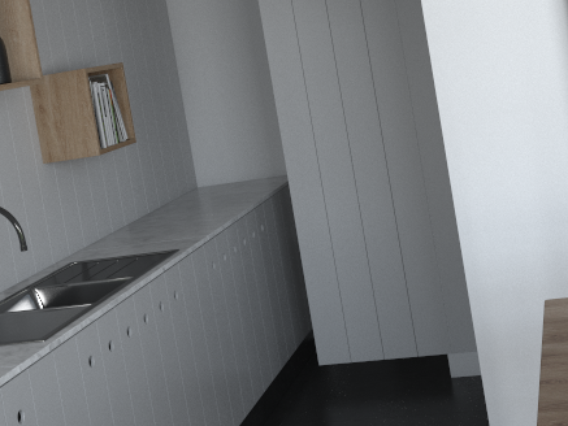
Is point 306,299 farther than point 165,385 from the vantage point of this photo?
Yes

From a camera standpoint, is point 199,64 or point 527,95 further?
point 199,64

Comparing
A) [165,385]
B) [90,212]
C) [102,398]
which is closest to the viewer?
[102,398]

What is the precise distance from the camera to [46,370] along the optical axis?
3153 millimetres

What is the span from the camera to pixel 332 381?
17.9 feet

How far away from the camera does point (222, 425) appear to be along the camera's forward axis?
177 inches

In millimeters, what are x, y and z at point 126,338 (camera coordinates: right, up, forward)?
(-499, -395, 3700)

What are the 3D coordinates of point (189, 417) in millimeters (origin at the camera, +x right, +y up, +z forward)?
(-334, -718, 4155)

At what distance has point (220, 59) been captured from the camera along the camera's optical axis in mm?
6099

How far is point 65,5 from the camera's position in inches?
192

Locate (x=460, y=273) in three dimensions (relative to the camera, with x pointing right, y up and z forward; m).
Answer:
(0.78, -0.26, 5.13)

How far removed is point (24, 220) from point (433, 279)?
1862 millimetres

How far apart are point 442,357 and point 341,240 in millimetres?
802

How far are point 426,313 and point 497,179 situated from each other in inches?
58.9

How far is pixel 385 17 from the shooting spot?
4.99 meters

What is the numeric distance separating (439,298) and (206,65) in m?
1.87

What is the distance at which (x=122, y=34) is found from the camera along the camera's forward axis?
5460mm

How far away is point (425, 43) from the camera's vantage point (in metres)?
4.97

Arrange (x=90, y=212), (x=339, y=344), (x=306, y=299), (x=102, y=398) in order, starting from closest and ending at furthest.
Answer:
(x=102, y=398), (x=90, y=212), (x=339, y=344), (x=306, y=299)

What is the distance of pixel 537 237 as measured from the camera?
12.5 ft

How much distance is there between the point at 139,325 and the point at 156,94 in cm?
223

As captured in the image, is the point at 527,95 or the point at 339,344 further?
the point at 339,344

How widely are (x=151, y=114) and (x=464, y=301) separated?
1.79m
